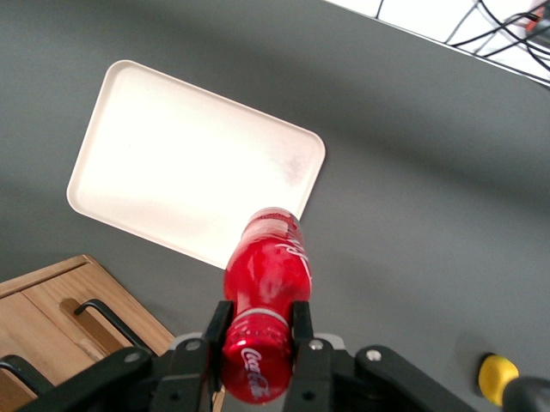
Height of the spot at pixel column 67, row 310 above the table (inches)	5.3
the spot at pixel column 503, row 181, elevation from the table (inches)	0.0
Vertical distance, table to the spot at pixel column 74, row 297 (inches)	4.3
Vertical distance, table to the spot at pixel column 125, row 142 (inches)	0.0
